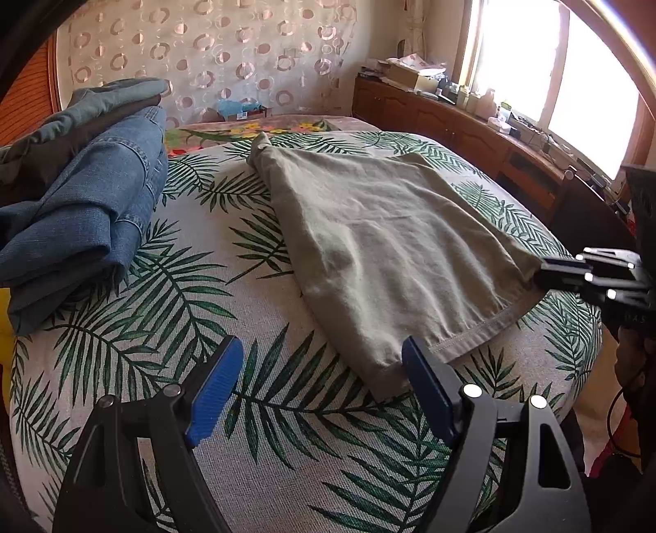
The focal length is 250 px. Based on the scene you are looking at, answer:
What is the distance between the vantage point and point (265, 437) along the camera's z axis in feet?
0.331

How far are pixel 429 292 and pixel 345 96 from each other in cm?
215.8

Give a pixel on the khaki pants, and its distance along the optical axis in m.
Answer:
(389, 238), 0.183 m

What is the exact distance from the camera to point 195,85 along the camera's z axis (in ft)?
4.002

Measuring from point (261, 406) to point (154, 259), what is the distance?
5.37 inches

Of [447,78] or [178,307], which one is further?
[447,78]

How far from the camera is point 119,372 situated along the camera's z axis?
0.107 metres

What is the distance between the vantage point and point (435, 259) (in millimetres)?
175

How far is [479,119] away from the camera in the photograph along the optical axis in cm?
103.5

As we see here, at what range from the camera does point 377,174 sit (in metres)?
0.249

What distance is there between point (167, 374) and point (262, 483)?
0.249 ft

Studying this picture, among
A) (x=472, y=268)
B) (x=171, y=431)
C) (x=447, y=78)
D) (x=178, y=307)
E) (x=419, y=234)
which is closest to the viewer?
(x=171, y=431)

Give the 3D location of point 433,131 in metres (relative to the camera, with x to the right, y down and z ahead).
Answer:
(0.680, -0.885, 1.261)

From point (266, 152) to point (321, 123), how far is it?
1161mm

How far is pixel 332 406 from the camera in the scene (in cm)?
11.4

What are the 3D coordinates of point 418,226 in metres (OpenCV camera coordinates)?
(0.081, -0.042, 0.198)

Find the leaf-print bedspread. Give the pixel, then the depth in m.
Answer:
(254,295), 0.154 m

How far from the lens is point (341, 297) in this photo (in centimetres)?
14.1

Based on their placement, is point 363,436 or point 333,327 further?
point 333,327
